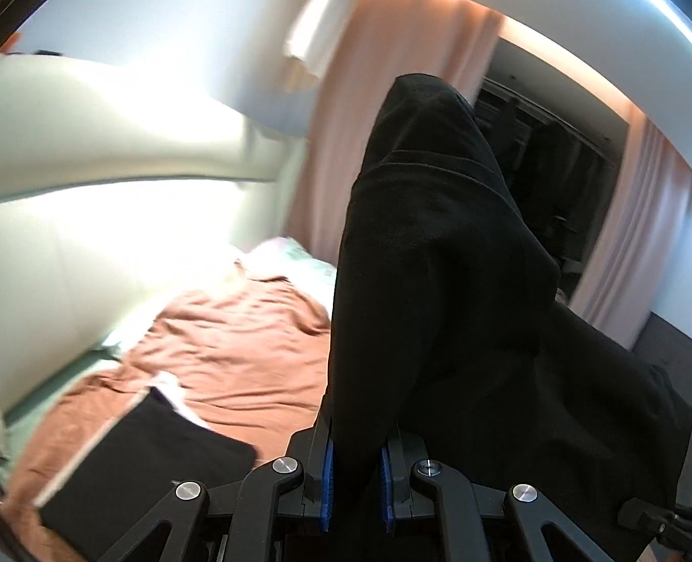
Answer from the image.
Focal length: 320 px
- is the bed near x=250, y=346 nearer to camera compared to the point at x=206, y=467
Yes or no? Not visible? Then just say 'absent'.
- no
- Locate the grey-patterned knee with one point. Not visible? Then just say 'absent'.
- absent
